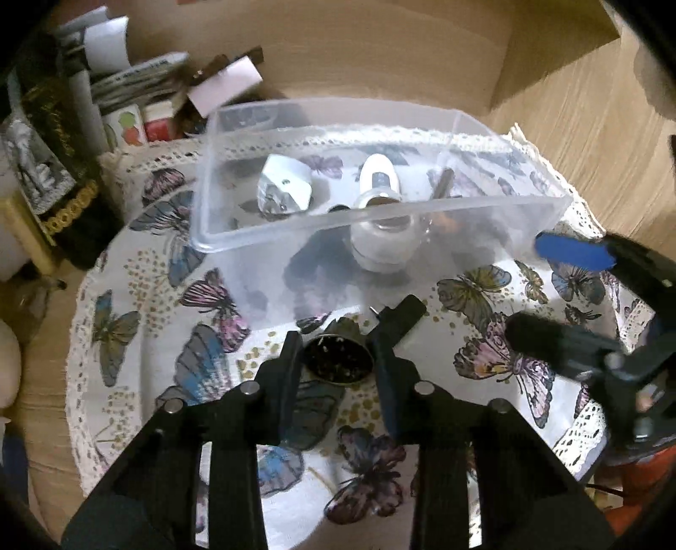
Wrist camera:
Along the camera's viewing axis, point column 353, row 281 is 0.127 metres out.
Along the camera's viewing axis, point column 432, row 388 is 0.077 metres out.
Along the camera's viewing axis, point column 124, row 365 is 0.105 metres out.
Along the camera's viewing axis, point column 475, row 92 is 0.344 metres out.
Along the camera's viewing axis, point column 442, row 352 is 0.139 metres out.
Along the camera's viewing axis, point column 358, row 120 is 0.215 metres out.
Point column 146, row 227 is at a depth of 0.162 metres.
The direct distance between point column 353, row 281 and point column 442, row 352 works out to 0.069 metres.
